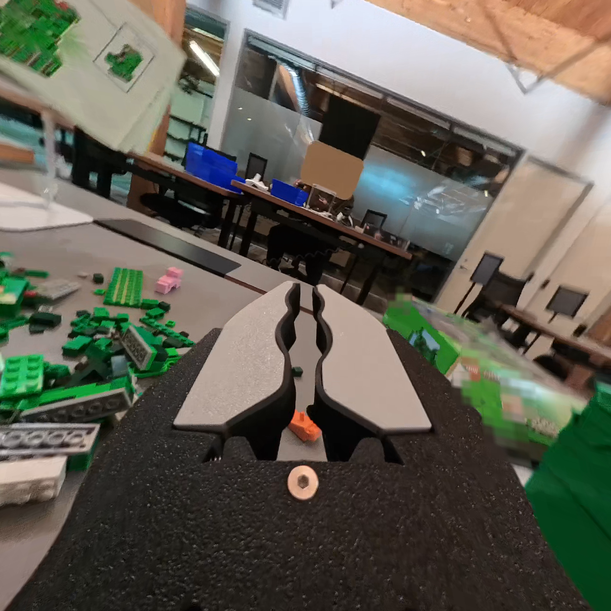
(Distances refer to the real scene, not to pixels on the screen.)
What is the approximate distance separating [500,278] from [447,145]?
185.3 centimetres

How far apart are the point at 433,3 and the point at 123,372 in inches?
173.74

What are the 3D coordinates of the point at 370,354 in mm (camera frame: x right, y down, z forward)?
(21, 16, 84)

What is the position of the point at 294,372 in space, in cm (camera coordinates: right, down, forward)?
(-1.2, 7.3, 27.7)

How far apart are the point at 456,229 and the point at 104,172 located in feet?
13.12

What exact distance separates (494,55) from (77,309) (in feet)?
14.81

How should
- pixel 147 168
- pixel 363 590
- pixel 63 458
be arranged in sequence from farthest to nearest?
pixel 147 168 → pixel 63 458 → pixel 363 590

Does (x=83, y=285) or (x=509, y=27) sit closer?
(x=83, y=285)

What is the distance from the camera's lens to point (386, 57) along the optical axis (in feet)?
9.86

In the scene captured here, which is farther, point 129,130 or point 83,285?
point 129,130

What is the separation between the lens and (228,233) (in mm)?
2062

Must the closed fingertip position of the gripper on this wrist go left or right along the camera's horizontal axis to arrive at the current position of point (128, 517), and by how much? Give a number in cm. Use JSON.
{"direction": "left", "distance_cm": 3.1}

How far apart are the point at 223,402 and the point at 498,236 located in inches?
177.45

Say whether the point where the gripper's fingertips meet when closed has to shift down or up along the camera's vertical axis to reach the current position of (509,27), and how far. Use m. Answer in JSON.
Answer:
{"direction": "up", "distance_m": 2.948}

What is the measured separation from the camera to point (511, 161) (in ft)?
10.69

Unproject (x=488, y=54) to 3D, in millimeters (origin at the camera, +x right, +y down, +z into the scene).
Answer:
(2069, -2826, 2891)

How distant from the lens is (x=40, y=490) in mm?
118

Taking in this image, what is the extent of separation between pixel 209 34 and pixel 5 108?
273.0 centimetres

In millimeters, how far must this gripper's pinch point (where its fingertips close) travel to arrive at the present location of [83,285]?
280

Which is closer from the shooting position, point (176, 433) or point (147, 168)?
point (176, 433)

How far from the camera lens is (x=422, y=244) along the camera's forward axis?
3710 millimetres

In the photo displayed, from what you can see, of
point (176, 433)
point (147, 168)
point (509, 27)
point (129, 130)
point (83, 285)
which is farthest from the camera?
point (509, 27)

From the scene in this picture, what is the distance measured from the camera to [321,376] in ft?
0.25

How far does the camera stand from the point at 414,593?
1.48 inches

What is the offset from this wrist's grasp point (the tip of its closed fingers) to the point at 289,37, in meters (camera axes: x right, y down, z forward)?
(-0.187, -3.173, 2.903)

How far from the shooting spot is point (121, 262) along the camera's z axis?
1.181 feet

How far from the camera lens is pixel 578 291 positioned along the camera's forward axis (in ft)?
8.87
